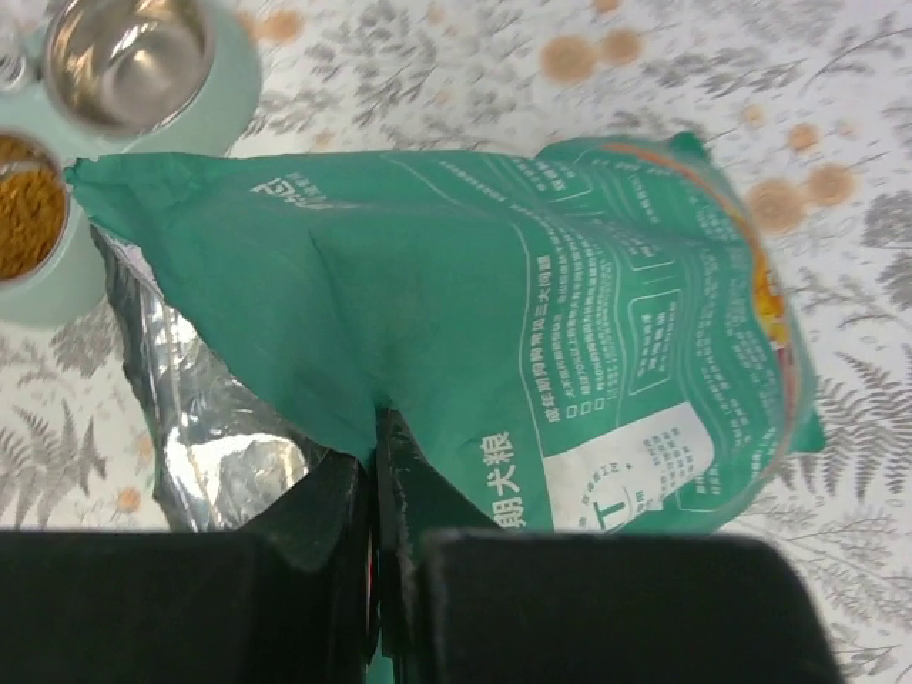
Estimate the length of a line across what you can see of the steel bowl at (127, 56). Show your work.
Actual span ≈ 12.4 cm
Edges: (43, 68), (210, 68)
Span in pixels = 210 − 43 = 167 px
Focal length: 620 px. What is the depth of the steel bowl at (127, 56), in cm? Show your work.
Distance from the camera = focal length × actual span ÷ span in pixels = 620 × 12.4 ÷ 167 = 46.0 cm
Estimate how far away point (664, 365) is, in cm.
18.0
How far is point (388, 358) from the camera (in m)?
0.148
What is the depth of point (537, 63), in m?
0.462
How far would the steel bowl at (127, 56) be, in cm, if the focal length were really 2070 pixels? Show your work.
Distance from the camera = focal length × actual span ÷ span in pixels = 2070 × 12.4 ÷ 167 = 153.7 cm
